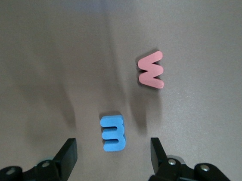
1. whats the distance to the blue letter at (113, 133) from the gripper fingers
Use m.
~0.013m.
